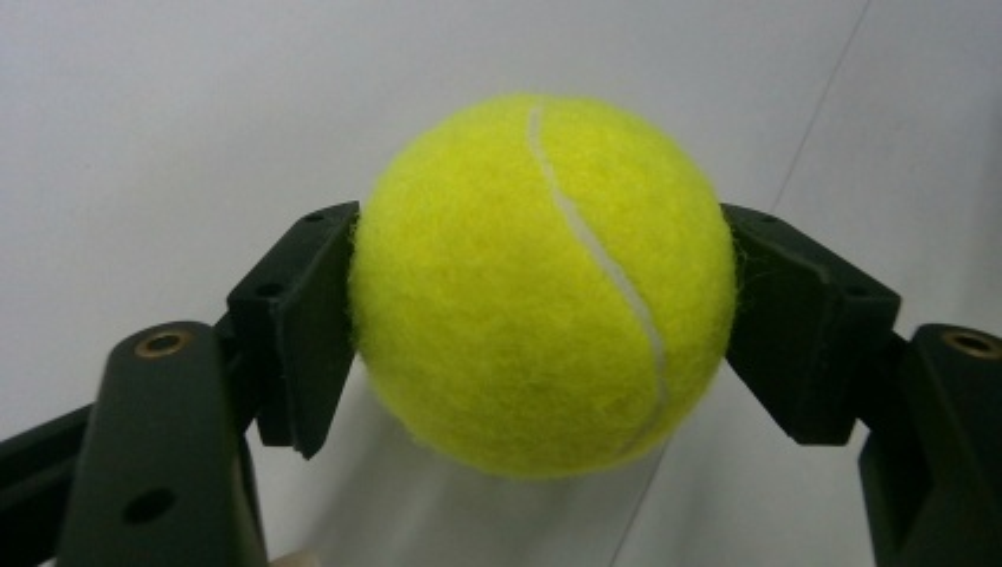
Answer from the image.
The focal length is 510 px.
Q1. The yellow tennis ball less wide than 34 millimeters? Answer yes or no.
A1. No

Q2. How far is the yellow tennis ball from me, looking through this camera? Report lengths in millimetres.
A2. Approximately 75 millimeters

